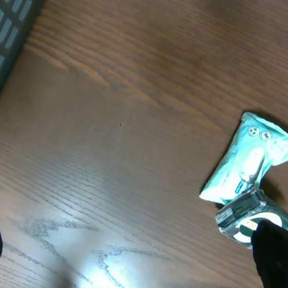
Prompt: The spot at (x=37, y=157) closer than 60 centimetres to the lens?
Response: yes

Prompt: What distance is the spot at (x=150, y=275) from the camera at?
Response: 35.2 centimetres

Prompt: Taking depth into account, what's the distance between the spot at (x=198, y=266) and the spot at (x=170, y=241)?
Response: 5.1 centimetres

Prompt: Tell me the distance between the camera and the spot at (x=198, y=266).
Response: 35.5 centimetres

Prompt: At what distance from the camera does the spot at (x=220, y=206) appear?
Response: 35.5 centimetres

